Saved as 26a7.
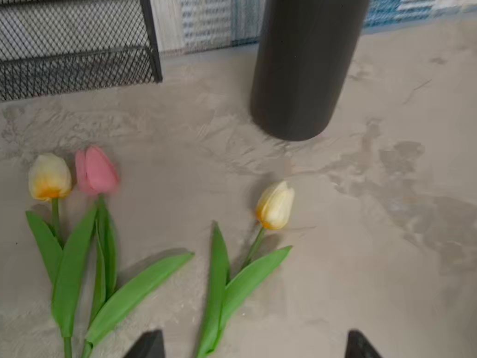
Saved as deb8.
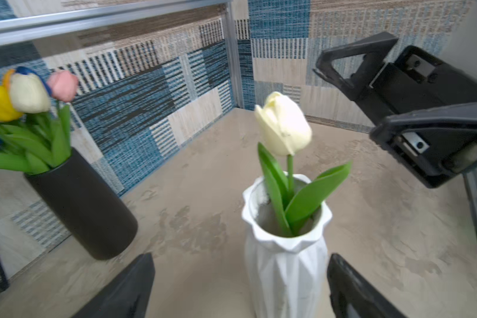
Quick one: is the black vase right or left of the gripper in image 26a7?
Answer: right
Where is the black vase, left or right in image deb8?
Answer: left
